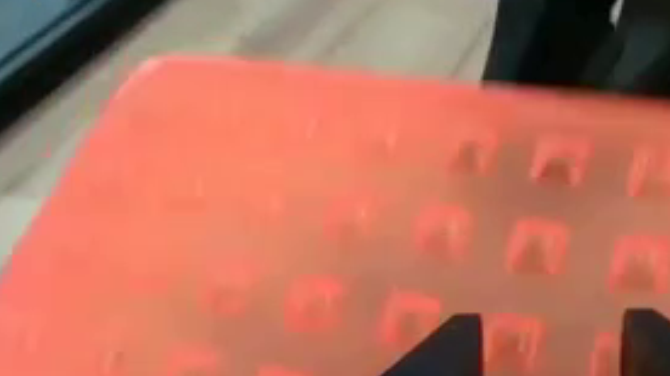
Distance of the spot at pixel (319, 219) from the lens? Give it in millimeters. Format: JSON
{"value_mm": 139}
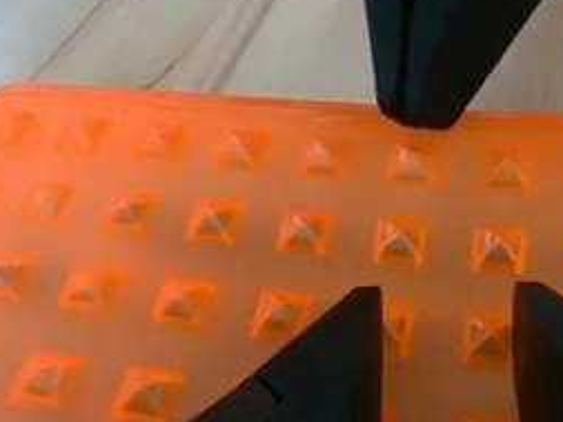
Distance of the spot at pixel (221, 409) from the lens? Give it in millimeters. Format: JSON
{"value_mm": 69}
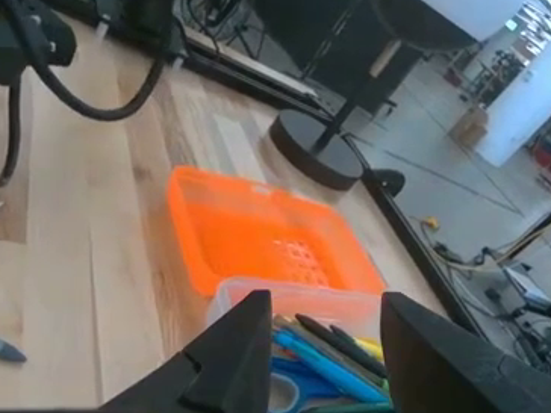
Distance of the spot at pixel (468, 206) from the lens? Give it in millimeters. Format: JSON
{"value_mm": 4060}
